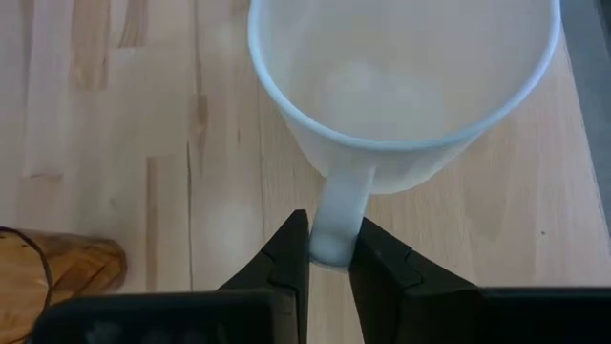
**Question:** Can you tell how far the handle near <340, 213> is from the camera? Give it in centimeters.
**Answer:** About 9.0cm from the camera.

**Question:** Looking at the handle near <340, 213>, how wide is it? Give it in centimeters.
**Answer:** Somewhere near 1.3cm.

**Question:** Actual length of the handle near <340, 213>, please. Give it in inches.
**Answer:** I make the handle near <340, 213> about 1.2in.

